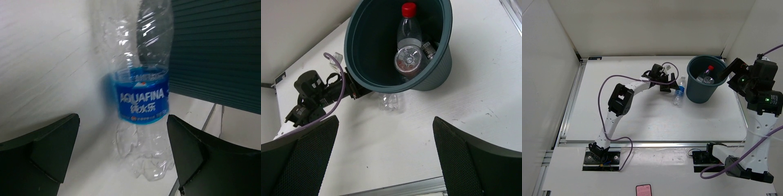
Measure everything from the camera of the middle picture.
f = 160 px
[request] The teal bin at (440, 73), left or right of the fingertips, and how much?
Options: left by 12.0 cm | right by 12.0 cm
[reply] right by 12.0 cm
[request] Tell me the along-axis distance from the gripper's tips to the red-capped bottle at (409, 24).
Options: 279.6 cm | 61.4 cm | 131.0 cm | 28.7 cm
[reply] 28.7 cm
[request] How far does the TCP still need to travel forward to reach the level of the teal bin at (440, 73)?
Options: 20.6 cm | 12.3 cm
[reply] 20.6 cm
